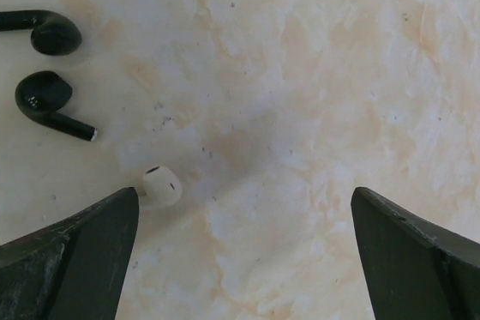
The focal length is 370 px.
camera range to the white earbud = 16.8 centimetres
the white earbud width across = 1.7 centimetres
